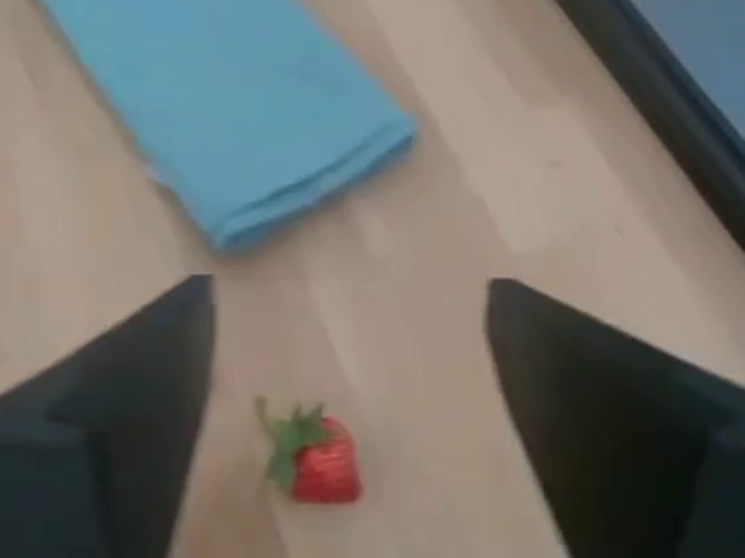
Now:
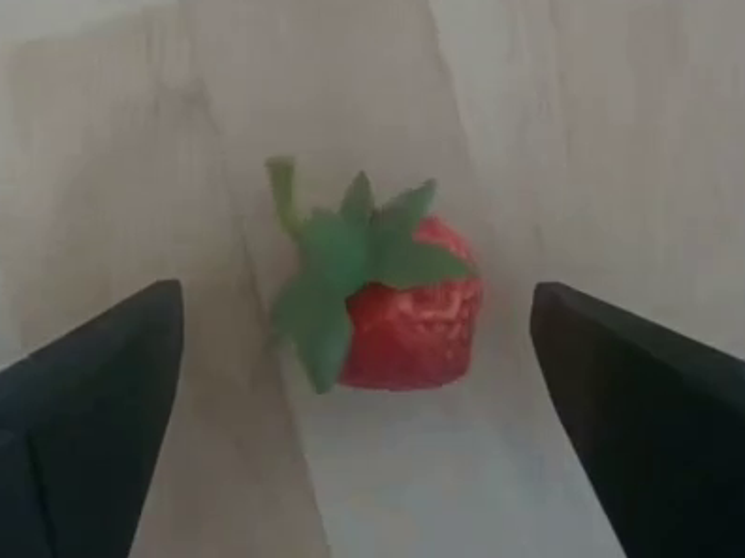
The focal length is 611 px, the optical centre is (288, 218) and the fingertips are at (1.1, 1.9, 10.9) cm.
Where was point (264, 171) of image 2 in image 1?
[253, 405]
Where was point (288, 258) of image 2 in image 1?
[270, 447]
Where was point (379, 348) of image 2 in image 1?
[307, 474]
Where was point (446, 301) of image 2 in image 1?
[333, 450]
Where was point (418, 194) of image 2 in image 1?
[318, 408]
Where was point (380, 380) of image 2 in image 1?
[312, 493]
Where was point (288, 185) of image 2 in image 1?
[265, 410]
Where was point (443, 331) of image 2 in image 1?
[333, 463]
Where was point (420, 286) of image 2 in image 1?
[321, 447]
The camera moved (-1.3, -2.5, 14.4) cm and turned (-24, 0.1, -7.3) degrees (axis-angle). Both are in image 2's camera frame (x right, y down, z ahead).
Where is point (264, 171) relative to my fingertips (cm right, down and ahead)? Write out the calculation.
Same point in image 1: (253, 405)
Lens distortion: small
With the camera's turn undone = (253, 405) rotated by (24, -0.1, 7.3) degrees = (247, 138)
Parallax in y = 138 − 171 = -33 px
Pixels from centre = 138 − 218 = -80 px
Depth = (focal length × move down − pixels from centre × move ahead) ÷ parallax = (611 × (-2.5) − (-80) × 14.4) ÷ (-33) = (-1527.5 − (-1152)) ÷ (-33) = -375.5 ÷ (-33) = 11.4 cm
Right of the camera = (x − centre x) × depth ÷ focal length = (264 − 288) × 11.4 ÷ 611 = -0.4 cm
Down from the camera = (y − centre y) × depth ÷ focal length = (171 − 218) × 11.4 ÷ 611 = -0.9 cm
From the fingertips = (right, down, depth) − fingertips = (-0.4, -0.9, 11.4) − (1.1, 1.9, 10.9) = (-1.5, -2.8, 0.5) cm
Between the fingers? no
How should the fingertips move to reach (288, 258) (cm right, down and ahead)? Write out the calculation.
Same point in image 1: (270, 447)
Lens distortion: small
With the camera's turn undone = (270, 447) rotated by (24, -0.1, 7.3) degrees = (259, 178)
Parallax in y = 178 − 258 = -80 px
Pixels from centre = 178 − 218 = -40 px
Depth = (focal length × move down − pixels from centre × move ahead) ÷ parallax = (611 × (-2.5) − (-40) × 14.4) ÷ (-80) = (-1527.5 − (-576)) ÷ (-80) = -951.5 ÷ (-80) = 11.9 cm
Right of the camera = (x − centre x) × depth ÷ focal length = (288 − 288) × 11.9 ÷ 611 = 0.0 cm
Down from the camera = (y − centre y) × depth ÷ focal length = (258 − 218) × 11.9 ÷ 611 = 0.8 cm
From the fingertips = (right, down, depth) − fingertips = (0.0, 0.8, 11.9) − (1.1, 1.9, 10.9) = (-1.1, -1.1, 1.0) cm
Between the fingers? maybe
